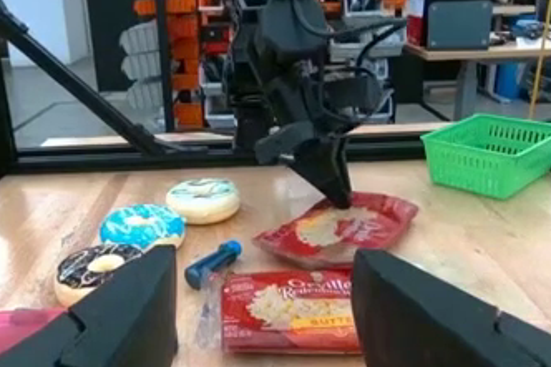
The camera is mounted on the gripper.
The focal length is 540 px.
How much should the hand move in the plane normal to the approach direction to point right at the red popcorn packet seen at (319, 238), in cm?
right 9.2, down 17.9
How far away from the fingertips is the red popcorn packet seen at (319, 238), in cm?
40.9
